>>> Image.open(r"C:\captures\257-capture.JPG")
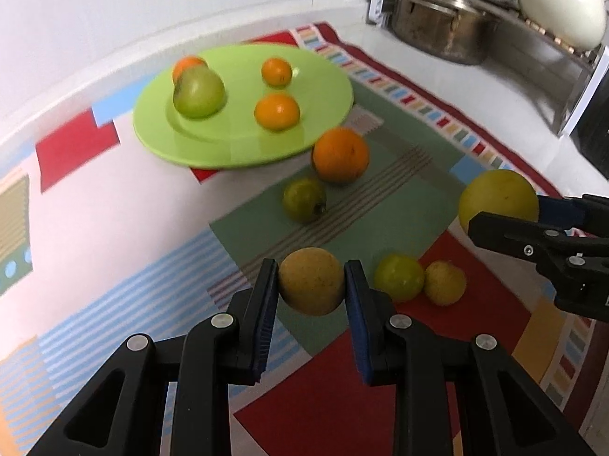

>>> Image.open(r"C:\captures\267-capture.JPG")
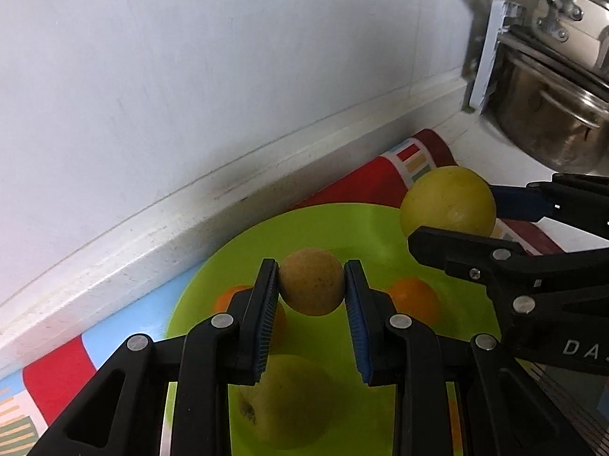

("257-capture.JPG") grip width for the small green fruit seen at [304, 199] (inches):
1
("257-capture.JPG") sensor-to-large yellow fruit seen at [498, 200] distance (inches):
5
